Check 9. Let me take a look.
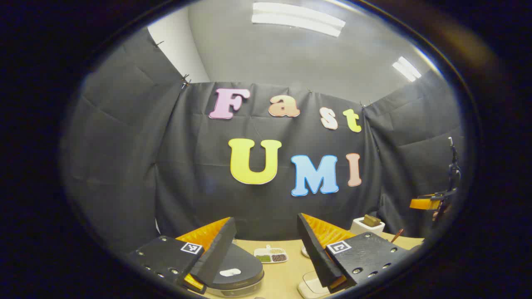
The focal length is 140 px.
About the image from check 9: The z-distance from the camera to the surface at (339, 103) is 121.7 cm.
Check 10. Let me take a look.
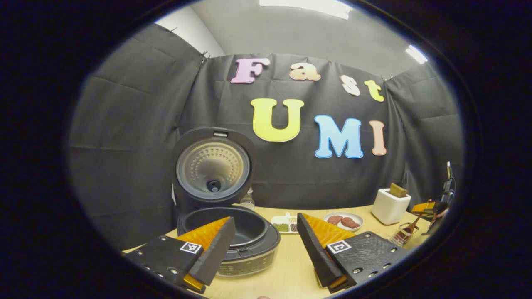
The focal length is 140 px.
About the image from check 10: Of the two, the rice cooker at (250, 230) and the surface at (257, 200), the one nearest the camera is the rice cooker at (250, 230).
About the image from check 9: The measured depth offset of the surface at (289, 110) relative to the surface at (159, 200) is 46.9 cm.
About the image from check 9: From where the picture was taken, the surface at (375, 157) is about 98.9 cm away.
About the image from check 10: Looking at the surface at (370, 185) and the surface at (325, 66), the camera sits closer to the surface at (370, 185).
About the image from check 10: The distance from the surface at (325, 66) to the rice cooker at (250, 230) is 141.2 cm.
